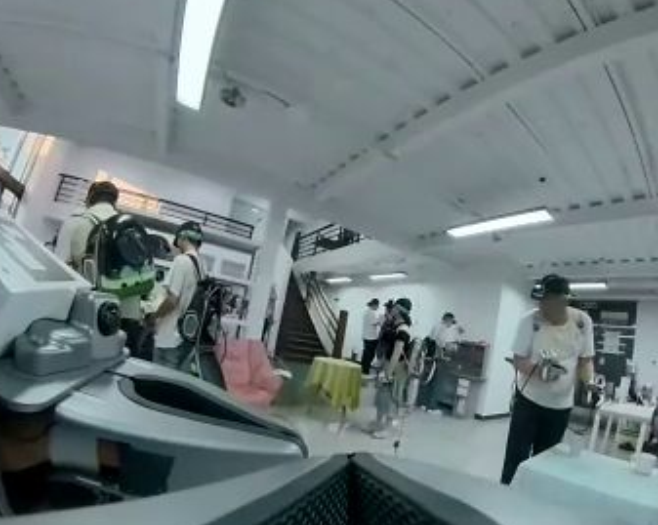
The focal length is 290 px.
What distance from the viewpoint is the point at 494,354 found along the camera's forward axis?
4303 millimetres

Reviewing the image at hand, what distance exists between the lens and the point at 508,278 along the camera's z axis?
4.679 metres

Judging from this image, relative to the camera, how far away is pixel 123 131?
3178 millimetres

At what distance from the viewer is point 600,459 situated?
0.952 meters

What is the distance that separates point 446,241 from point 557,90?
120.78 inches

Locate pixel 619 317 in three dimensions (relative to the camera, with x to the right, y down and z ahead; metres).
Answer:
(5.118, 0.756, 3.783)

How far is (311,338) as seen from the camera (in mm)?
5682

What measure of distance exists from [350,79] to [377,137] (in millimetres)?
727

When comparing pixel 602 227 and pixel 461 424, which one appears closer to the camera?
pixel 602 227

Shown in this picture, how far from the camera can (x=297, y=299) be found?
571.6 centimetres

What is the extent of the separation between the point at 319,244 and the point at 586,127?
4.792 meters

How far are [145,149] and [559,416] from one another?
4.782m

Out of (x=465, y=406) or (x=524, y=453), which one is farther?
(x=465, y=406)

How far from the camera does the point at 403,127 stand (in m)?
2.490

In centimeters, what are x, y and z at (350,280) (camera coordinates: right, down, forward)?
(43.6, 35.2, 599.9)

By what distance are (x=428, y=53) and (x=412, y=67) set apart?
0.163m

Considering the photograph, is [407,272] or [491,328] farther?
[407,272]

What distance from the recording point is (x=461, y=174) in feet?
9.691

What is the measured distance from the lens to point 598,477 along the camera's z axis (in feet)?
2.505

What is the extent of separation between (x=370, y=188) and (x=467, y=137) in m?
1.549

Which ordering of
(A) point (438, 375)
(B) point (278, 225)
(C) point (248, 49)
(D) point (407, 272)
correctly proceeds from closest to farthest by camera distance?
(C) point (248, 49), (B) point (278, 225), (A) point (438, 375), (D) point (407, 272)

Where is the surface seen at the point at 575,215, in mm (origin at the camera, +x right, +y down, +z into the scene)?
(2739, -629, 2740)

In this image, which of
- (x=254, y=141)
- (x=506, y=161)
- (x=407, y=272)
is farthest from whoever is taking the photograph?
(x=407, y=272)
